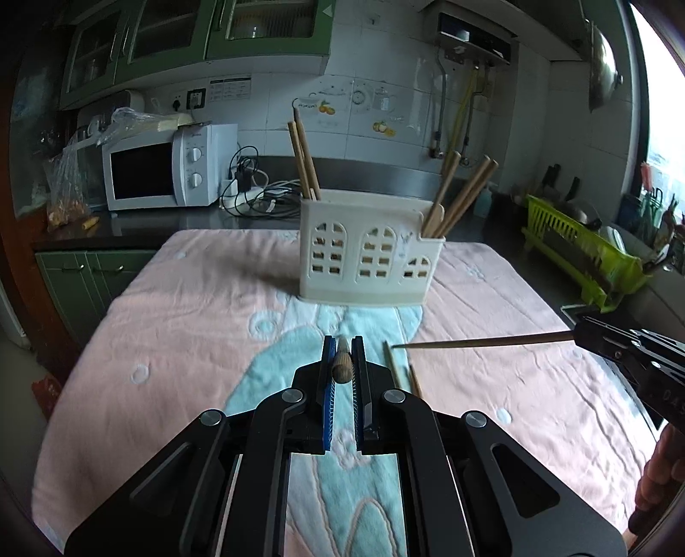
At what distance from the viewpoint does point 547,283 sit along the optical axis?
55.5 cm

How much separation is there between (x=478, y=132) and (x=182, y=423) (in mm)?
1351

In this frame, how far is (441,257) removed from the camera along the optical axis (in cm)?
54.1

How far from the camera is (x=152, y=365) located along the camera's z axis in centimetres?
22.3

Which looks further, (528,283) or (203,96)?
(203,96)

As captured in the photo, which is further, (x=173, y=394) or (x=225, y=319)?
(x=225, y=319)

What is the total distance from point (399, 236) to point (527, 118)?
1.09 meters

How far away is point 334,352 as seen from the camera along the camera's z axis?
10.9 cm

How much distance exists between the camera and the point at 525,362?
0.29m

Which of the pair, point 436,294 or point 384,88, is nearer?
point 436,294

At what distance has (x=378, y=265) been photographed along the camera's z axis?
34.2 centimetres

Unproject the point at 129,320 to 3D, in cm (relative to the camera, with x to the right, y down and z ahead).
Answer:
(-29.5, 5.9, 26.8)

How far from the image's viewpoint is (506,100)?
80.2 cm

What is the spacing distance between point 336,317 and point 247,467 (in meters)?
0.30

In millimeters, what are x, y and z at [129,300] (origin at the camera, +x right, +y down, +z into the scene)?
(-323, 36, 297)

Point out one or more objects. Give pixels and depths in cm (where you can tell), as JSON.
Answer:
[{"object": "green dish rack", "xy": [587, 253]}, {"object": "white microwave", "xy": [159, 172], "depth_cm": 59.9}, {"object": "wooden chopstick", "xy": [341, 369], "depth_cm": 9.2}, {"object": "white utensil holder", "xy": [368, 262], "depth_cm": 33.9}]

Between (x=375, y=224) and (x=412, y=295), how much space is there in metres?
0.13

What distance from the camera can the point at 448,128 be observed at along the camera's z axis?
962 mm
